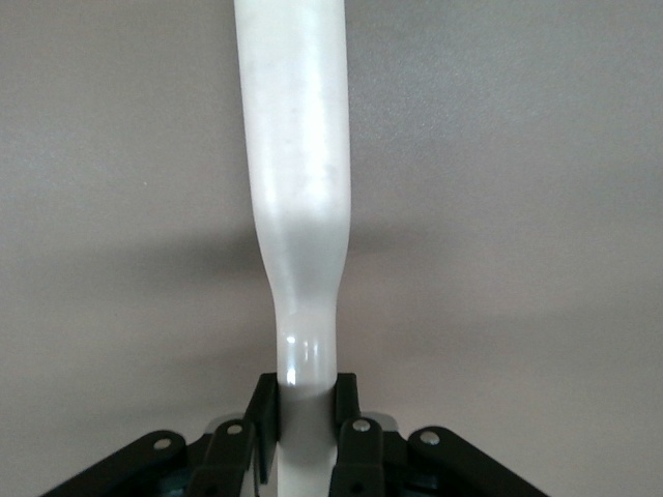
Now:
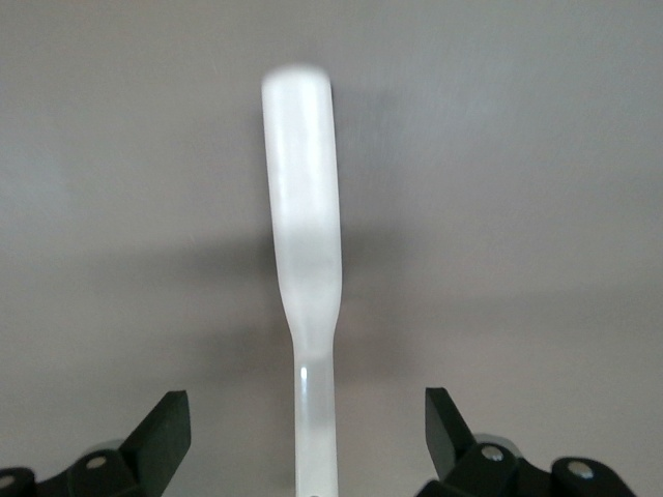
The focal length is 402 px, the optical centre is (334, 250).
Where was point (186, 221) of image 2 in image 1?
[134, 157]
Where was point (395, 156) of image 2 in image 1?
[415, 64]
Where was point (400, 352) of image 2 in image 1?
[420, 333]
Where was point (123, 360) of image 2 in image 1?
[57, 346]
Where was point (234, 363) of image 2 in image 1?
[202, 349]
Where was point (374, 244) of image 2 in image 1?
[386, 187]
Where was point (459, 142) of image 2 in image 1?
[503, 42]
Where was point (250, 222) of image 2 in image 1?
[219, 157]
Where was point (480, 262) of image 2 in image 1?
[528, 210]
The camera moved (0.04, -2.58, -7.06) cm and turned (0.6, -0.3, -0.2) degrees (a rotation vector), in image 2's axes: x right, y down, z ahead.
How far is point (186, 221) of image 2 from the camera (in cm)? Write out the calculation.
Match in image 1: (134, 157)
Lens distortion: small
With the camera's turn undone = (134, 157) rotated by (-0.6, 0.3, 0.2) degrees = (137, 161)
Shift in y = 161 - 221 = -60 px
Pixels from centre = 161 - 250 = -89 px
Depth = (focal length * move down - pixels from centre * move ahead) / shift = (402 * (-2.58) - (-89) * (-7.06)) / (-60) = (-1037.16 - 628.34) / (-60) = -1665.5 / (-60) = 27.8 cm
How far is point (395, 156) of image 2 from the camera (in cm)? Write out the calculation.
Match in image 1: (415, 64)
Lens distortion: small
With the camera's turn undone = (415, 64) rotated by (-0.6, 0.3, 0.2) degrees = (417, 69)
Shift in y = 69 - 156 = -87 px
Pixels from centre = 69 - 250 = -181 px
Depth = (focal length * move down - pixels from centre * move ahead) / shift = (402 * (-2.58) - (-181) * (-7.06)) / (-87) = (-1037.16 - 1277.86) / (-87) = -2315.02 / (-87) = 26.6 cm
